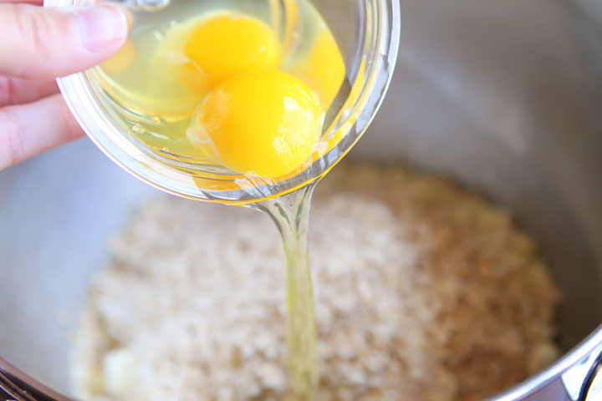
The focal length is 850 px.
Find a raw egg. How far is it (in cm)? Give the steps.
Position in the image: (258, 124)
Edges: (186, 132), (322, 117)
Size in pixels = √((322 − 186)² + (132 − 117)²) = 137 px
Physical size ≈ 4.0 cm
Depth = focal length × physical size / size in pixels = 850 × 4.0 / 137 = 24.8 cm
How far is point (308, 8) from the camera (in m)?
0.28
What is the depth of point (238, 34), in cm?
26.6
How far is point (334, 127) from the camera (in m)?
0.26
